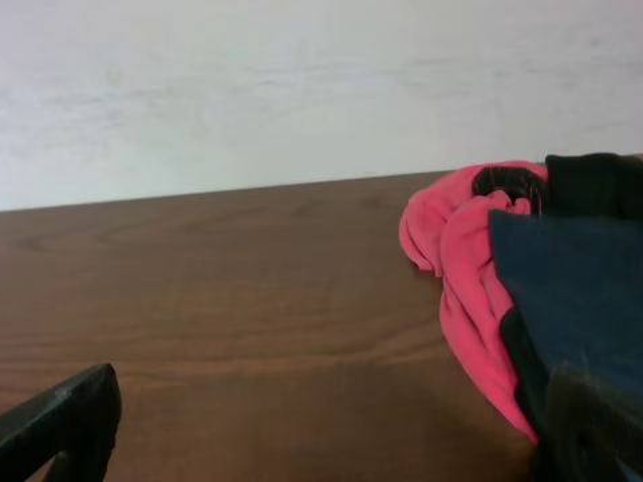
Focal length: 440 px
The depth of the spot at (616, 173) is 47.3 cm.
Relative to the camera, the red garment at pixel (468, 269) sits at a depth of 37.1 cm.
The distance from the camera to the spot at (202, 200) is 59.9 cm.
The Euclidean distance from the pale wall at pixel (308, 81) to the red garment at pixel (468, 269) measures 32.5 cm.
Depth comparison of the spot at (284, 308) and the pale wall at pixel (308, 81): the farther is the pale wall at pixel (308, 81).
